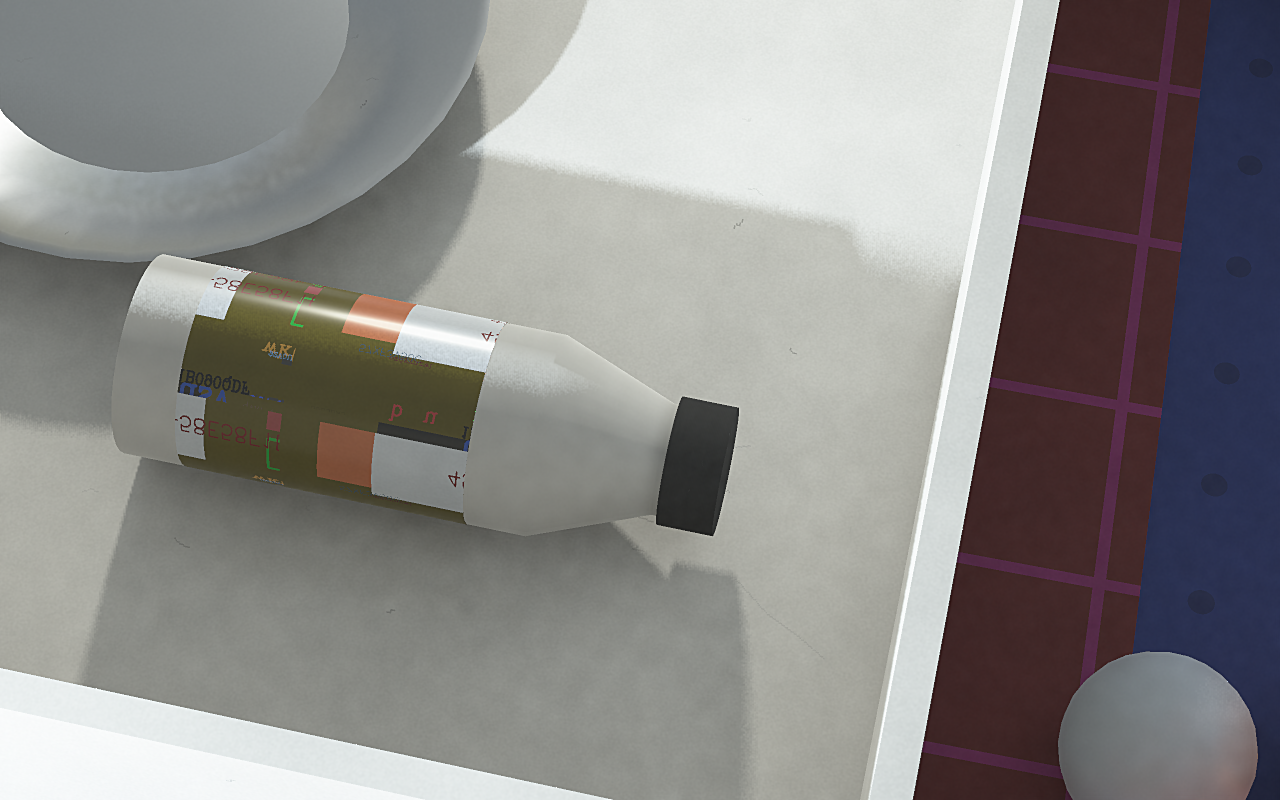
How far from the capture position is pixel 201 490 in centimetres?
66.9

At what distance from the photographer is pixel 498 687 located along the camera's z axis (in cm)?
64.4

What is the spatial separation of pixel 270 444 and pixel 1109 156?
23.4 cm

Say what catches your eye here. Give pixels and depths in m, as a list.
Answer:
- bottle [405, 407]: 0.631 m

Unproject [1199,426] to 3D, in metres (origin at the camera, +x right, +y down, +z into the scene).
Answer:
(0.136, 0.006, 0.688)

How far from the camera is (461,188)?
0.72 metres

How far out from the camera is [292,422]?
24.97 inches

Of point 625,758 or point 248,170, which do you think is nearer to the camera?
point 625,758

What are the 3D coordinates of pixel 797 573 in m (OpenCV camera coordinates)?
(0.037, 0.040, 0.661)

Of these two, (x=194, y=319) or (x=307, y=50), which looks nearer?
(x=194, y=319)

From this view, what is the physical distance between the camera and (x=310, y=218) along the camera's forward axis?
68.7 centimetres

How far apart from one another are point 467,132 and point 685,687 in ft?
0.54

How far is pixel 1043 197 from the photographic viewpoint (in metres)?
0.72

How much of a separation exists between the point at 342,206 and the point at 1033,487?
0.18 metres

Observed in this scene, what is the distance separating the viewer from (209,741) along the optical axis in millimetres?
508

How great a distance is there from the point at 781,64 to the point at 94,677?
0.787 feet

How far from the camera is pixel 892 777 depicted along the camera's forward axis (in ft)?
1.67

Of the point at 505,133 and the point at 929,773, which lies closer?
the point at 929,773
